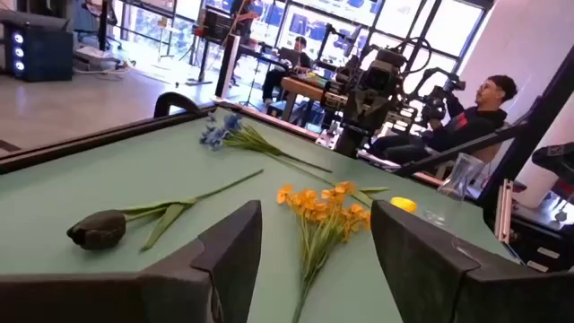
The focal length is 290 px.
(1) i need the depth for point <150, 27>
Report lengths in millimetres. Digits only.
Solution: 4293
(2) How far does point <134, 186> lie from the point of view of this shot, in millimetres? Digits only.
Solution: 381
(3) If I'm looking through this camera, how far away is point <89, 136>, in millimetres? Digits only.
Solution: 433
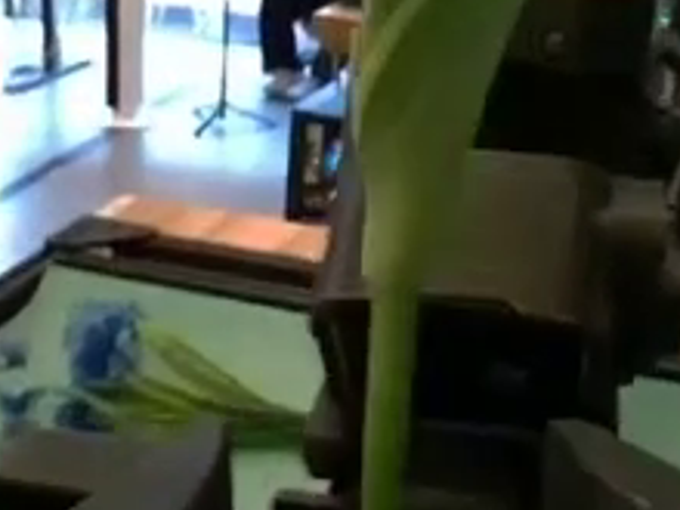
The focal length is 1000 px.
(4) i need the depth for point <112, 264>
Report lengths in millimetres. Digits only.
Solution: 679
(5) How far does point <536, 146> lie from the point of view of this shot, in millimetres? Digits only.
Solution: 218
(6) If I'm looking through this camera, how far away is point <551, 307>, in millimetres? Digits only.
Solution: 157
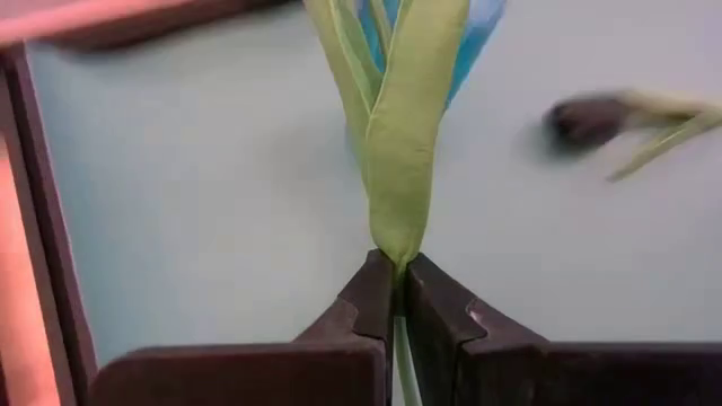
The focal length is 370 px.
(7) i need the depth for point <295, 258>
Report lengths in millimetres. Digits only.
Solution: 218
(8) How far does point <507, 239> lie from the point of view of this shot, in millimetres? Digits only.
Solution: 235
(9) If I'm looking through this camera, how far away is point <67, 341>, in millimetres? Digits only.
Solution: 188
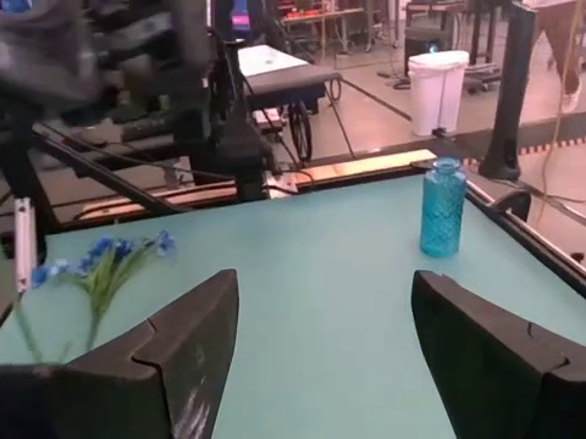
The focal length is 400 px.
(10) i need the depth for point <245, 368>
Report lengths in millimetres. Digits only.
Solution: 435
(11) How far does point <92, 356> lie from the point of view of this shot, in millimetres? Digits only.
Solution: 61
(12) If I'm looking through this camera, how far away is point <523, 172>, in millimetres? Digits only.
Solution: 2652
